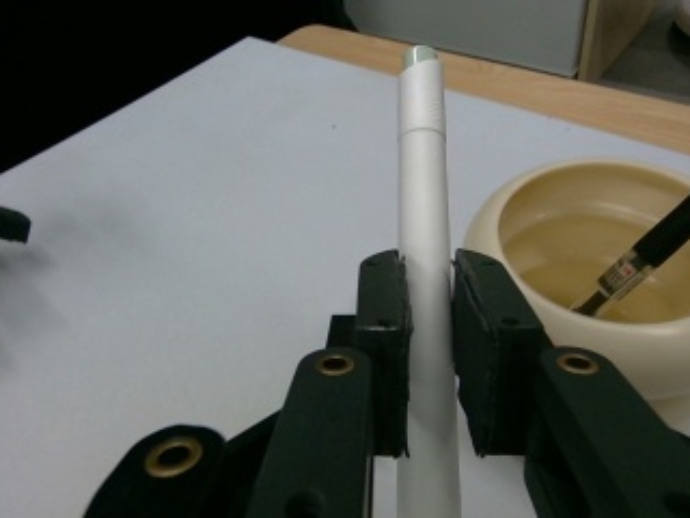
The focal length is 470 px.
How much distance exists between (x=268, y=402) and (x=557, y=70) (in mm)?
1525

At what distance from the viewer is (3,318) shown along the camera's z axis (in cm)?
34.1

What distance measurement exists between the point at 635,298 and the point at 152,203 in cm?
35.6

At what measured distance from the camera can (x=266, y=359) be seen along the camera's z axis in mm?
271

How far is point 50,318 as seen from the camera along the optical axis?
332 millimetres

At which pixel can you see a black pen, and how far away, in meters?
(673, 227), 0.144 meters

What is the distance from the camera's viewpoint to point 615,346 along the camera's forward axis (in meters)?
0.13

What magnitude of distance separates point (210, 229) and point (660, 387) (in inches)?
12.03

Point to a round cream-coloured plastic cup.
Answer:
(635, 314)

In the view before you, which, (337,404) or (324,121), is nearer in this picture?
(337,404)

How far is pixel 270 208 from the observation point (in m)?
0.36

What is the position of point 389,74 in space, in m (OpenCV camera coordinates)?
(0.049, -0.201, 0.509)

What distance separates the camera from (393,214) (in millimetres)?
330

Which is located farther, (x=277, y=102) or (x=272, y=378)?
(x=277, y=102)

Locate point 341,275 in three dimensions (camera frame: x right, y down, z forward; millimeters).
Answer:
(-1, 10, 302)

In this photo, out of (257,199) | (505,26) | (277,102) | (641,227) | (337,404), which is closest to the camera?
(337,404)

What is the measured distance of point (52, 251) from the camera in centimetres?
38.2

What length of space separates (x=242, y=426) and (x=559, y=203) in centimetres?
18.9

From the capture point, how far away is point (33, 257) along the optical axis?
0.38 meters
